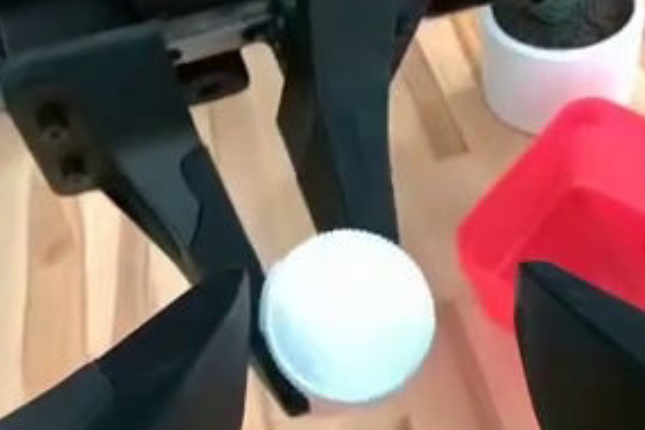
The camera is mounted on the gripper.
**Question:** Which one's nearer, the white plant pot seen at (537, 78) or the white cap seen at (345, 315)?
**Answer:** white cap

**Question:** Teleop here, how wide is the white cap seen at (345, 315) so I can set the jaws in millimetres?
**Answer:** 26

